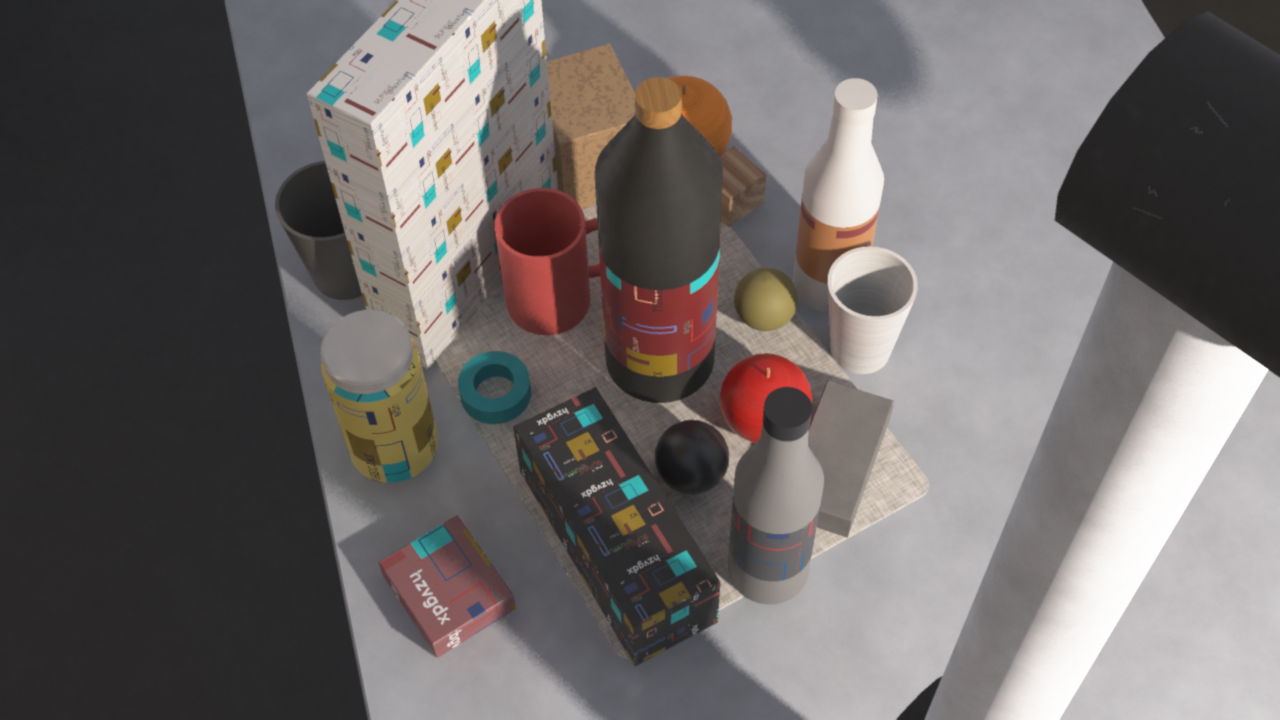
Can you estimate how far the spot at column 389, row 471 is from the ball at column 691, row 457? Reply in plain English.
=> approx 0.23 metres
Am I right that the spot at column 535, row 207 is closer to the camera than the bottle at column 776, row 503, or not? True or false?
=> False
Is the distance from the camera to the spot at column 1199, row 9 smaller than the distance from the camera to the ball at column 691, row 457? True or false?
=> False
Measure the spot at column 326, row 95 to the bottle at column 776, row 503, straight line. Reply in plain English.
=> I'd say 0.40 metres.
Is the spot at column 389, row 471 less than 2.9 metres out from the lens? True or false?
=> True
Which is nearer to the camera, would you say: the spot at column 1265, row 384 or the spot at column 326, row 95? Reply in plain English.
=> Looks like the spot at column 326, row 95.
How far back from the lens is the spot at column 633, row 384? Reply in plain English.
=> It's about 1.26 metres away.
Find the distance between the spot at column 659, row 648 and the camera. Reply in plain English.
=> Estimated at 1.16 metres.
